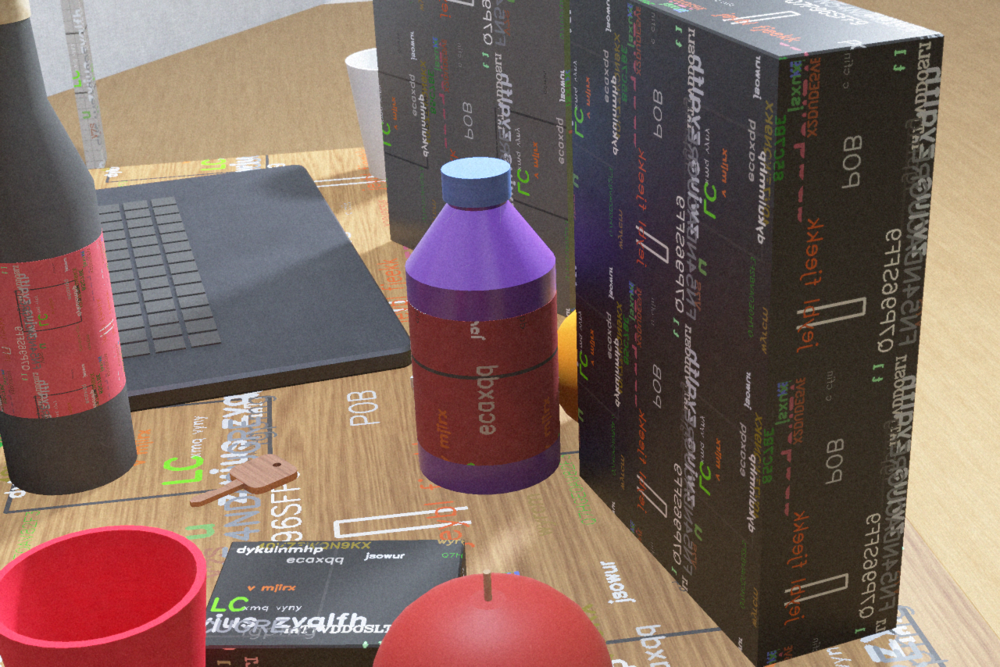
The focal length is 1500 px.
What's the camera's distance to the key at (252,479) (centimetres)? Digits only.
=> 69.0
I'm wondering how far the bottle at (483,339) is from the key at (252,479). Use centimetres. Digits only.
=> 13.3
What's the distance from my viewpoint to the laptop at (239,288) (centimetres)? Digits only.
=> 88.3
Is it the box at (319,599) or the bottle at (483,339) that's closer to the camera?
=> box
